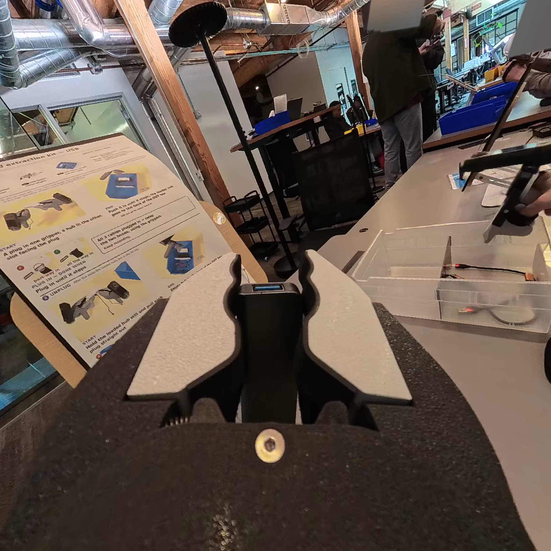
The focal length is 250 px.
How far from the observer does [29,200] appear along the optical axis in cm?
35.3

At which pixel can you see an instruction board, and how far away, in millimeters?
[73, 231], 355 millimeters

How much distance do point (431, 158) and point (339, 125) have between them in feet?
9.99

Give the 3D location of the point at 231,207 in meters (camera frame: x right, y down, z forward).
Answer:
(-0.470, -0.726, 2.638)

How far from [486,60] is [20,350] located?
28.094ft

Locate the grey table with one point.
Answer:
(490, 424)

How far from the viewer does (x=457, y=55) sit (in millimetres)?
4897

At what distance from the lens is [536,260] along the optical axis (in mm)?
469

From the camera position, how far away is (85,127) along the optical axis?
139.74 inches

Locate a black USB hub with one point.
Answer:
(269, 321)

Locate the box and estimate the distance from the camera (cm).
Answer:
[394,282], 44.9 cm

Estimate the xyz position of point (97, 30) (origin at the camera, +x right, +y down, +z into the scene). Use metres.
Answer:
(-1.641, -2.252, 2.232)

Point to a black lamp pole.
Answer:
[251, 162]

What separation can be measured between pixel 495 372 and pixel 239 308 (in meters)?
0.43

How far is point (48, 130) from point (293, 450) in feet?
14.95

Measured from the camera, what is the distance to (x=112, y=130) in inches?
143.83

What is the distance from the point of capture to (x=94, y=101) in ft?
10.30

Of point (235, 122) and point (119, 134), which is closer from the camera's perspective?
point (119, 134)

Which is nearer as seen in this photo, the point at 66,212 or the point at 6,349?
the point at 66,212

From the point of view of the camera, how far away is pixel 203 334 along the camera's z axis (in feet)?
0.26

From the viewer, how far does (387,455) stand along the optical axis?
0.161 feet

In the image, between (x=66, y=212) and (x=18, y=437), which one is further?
(x=18, y=437)
